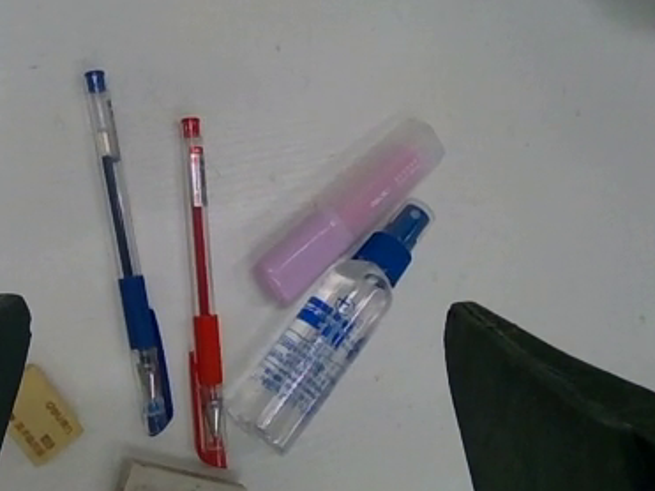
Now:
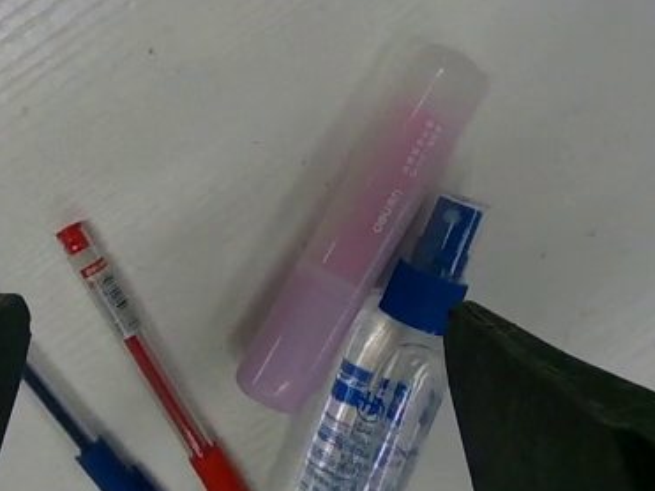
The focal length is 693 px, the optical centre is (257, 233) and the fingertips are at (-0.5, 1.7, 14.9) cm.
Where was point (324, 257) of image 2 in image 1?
[337, 207]
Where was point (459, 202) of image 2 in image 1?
[421, 208]
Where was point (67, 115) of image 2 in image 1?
[218, 56]
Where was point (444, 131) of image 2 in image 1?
[420, 168]
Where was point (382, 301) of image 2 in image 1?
[357, 253]
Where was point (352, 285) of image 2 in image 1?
[349, 232]
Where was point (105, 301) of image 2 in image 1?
[192, 176]
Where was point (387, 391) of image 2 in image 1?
[338, 323]
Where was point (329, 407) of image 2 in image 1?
[294, 324]
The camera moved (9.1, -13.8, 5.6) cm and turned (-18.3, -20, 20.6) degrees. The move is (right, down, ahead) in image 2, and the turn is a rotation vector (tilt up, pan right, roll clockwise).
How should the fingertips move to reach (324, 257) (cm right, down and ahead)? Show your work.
Match in image 1: (337, 207)
Lens distortion: small
Corrected for the turn = (337, 207) rotated by (18.3, 20, -20.6) degrees = (555, -121)
Parallax in y = -121 - 257 = -378 px
Pixels from centre = -121 - 233 = -354 px
Depth = (focal length * move down - pixels from centre * move ahead) / parallax = (693 * (-13.8) - (-354) * 5.6) / (-378) = (-9563.4 - (-1982.4)) / (-378) = -7581 / (-378) = 20.1 cm
Right of the camera = (x - centre x) * depth / focal length = (324 - 257) * 20.1 / 693 = 1.9 cm
Down from the camera = (y - centre y) * depth / focal length = (257 - 233) * 20.1 / 693 = 0.7 cm
Offset = (right, down, depth) - fingertips = (1.9, 0.7, 20.1) - (-0.5, 1.7, 14.9) = (2.4, -1.0, 5.2) cm
Between the fingers? no
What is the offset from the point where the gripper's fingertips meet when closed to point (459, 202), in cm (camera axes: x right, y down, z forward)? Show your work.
Match in image 1: (421, 208)
Lens distortion: small
Corrected for the turn = (421, 208) rotated by (18.3, 20, -20.6) degrees = (666, -171)
Parallax in y = -171 - 202 = -373 px
Pixels from centre = -171 - 233 = -404 px
Depth = (focal length * move down - pixels from centre * move ahead) / parallax = (693 * (-13.8) - (-404) * 5.6) / (-373) = (-9563.4 - (-2262.4)) / (-373) = -7301 / (-373) = 19.6 cm
Right of the camera = (x - centre x) * depth / focal length = (459 - 257) * 19.6 / 693 = 5.7 cm
Down from the camera = (y - centre y) * depth / focal length = (202 - 233) * 19.6 / 693 = -0.9 cm
Offset = (right, down, depth) - fingertips = (5.7, -0.9, 19.6) - (-0.5, 1.7, 14.9) = (6.2, -2.6, 4.7) cm
Between the fingers? no
